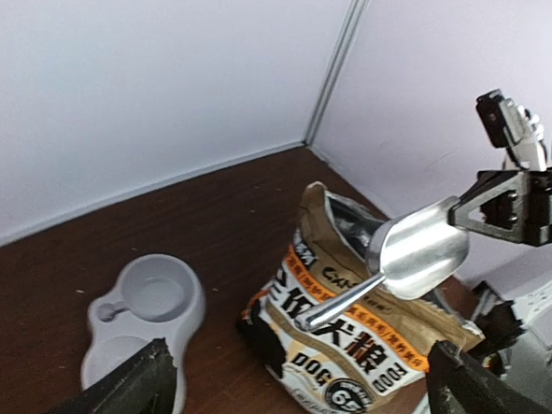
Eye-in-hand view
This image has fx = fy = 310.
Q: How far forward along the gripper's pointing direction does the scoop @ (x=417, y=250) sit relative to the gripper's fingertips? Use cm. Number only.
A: 11.5
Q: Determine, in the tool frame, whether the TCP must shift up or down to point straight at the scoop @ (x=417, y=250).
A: down
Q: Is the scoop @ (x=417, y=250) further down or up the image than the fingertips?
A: up
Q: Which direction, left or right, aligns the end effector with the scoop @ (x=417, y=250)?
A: right
